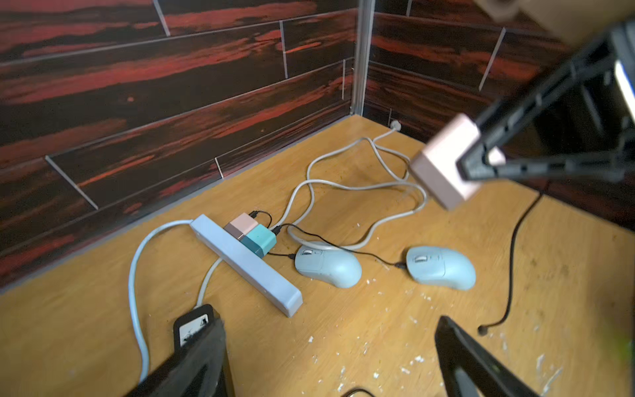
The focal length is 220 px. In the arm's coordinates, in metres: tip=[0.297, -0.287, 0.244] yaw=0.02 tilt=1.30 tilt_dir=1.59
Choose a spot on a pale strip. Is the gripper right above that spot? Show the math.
Pale strip: at (247, 264)
Spot straight below the gripper: below the picture
Error right in the picture ≈ -0.112 m
Error up in the picture ≈ 0.145 m
Picture right, in the arm's axes = (cos(yaw), sin(yaw)) = (cos(0.02), sin(0.02)) = (1.000, 0.020)
Picture up, in the arm's axes = (-sin(yaw), cos(yaw)) = (-0.020, 1.000)
Move = error right * picture right + error up * picture up = -0.112 * (1.000, 0.020) + 0.145 * (-0.020, 1.000) = (-0.115, 0.143) m
Goal = tip + move = (0.297, -0.287) + (-0.115, 0.143) = (0.182, -0.144) m
Length of the move = sqrt((-0.115)^2 + 0.143^2) = 0.184 m
Lined up (within 0.02 m)? 0.184 >= 0.02, so no
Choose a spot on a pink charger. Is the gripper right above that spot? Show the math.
Pink charger: at (240, 224)
Spot straight below the gripper: below the picture
Error right in the picture ≈ -0.142 m
Error up in the picture ≈ 0.217 m
Picture right, in the arm's axes = (cos(yaw), sin(yaw)) = (cos(0.02), sin(0.02)) = (1.000, 0.020)
Picture up, in the arm's axes = (-sin(yaw), cos(yaw)) = (-0.020, 1.000)
Move = error right * picture right + error up * picture up = -0.142 * (1.000, 0.020) + 0.217 * (-0.020, 1.000) = (-0.146, 0.214) m
Goal = tip + move = (0.297, -0.287) + (-0.146, 0.214) = (0.151, -0.073) m
Length of the move = sqrt((-0.146)^2 + 0.214^2) = 0.259 m
Lined up (within 0.02 m)? 0.259 >= 0.02, so no
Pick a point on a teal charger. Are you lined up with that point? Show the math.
Teal charger: at (261, 241)
Spot straight below the gripper: below the picture
Error right in the picture ≈ -0.101 m
Error up in the picture ≈ 0.186 m
Picture right, in the arm's axes = (cos(yaw), sin(yaw)) = (cos(0.02), sin(0.02)) = (1.000, 0.020)
Picture up, in the arm's axes = (-sin(yaw), cos(yaw)) = (-0.020, 1.000)
Move = error right * picture right + error up * picture up = -0.101 * (1.000, 0.020) + 0.186 * (-0.020, 1.000) = (-0.105, 0.184) m
Goal = tip + move = (0.297, -0.287) + (-0.105, 0.184) = (0.192, -0.103) m
Length of the move = sqrt((-0.105)^2 + 0.184^2) = 0.212 m
Lined up (within 0.02 m)? 0.212 >= 0.02, so no
